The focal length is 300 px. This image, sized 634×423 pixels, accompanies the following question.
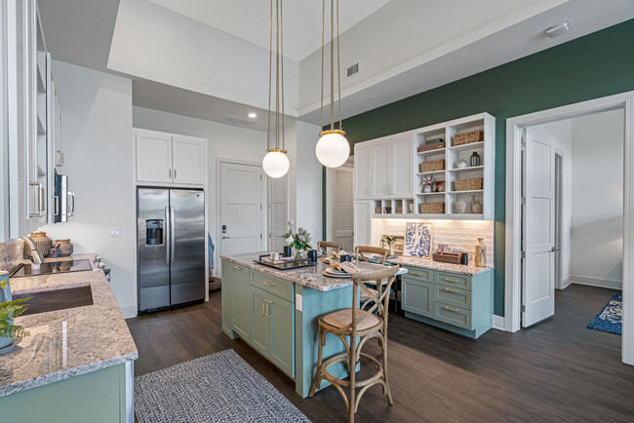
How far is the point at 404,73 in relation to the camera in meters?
3.83

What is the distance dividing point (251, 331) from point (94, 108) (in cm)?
347

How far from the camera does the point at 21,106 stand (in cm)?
99

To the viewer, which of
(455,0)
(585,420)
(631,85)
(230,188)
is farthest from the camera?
(230,188)

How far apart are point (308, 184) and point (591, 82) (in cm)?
428

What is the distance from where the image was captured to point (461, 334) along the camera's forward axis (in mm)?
3449

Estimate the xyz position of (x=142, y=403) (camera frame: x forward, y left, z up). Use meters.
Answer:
(2.24, 1.31, -1.44)

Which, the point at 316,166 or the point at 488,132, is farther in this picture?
the point at 316,166

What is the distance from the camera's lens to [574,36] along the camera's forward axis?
303 cm

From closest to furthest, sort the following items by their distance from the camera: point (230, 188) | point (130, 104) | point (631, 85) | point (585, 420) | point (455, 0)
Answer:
point (585, 420)
point (631, 85)
point (455, 0)
point (130, 104)
point (230, 188)

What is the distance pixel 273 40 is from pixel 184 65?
1.53 meters

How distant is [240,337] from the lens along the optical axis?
3348 mm

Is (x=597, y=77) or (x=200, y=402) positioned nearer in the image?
(x=200, y=402)

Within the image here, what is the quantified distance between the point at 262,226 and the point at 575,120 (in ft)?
21.8

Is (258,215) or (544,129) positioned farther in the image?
(258,215)

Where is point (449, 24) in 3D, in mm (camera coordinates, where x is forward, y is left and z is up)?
(3375, -1503, 2124)

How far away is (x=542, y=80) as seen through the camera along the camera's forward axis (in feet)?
10.8

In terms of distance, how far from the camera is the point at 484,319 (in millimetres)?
3486

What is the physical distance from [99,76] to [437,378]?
5.17 m

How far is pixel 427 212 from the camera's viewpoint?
4078mm

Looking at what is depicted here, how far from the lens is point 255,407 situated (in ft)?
7.17

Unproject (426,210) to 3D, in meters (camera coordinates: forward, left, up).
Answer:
(4.09, -1.51, 0.02)

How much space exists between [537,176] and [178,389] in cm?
454
